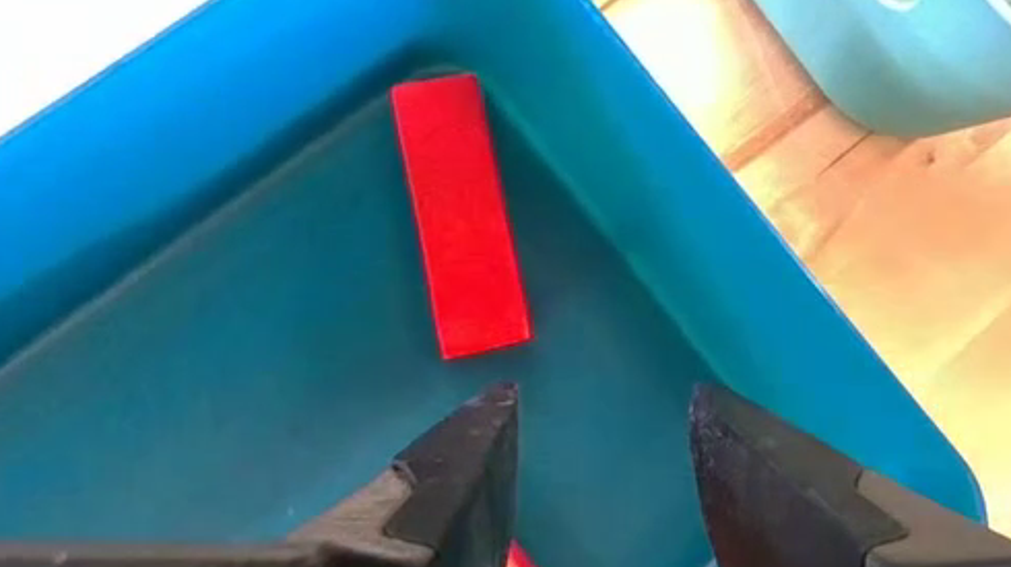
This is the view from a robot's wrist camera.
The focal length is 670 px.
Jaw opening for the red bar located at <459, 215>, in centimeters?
2.4 cm
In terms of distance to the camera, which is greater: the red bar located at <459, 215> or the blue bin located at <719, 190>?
the red bar
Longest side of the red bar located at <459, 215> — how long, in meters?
0.075 m
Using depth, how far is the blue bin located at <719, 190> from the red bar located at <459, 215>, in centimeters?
7.1 cm
